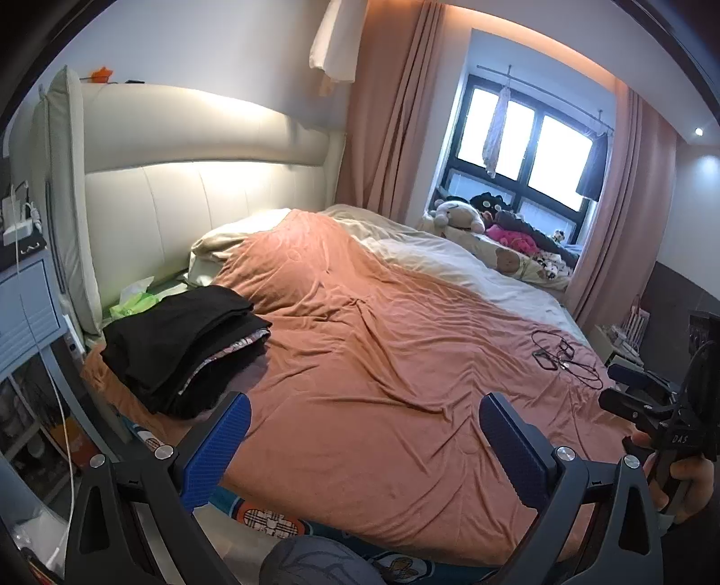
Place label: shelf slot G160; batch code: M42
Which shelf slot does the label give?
The label gives shelf slot G160.

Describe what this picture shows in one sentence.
A bed with a rumpled orange-pink cover and a pale padded headboard stands near a window with pink curtains, with dark folded cloth on the bed and gripper jaws in the foreground.

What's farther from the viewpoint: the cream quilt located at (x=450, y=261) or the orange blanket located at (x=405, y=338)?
The cream quilt.

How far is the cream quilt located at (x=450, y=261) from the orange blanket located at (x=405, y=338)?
676 mm.

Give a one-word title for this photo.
Bedroom

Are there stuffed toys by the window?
Yes, there are.

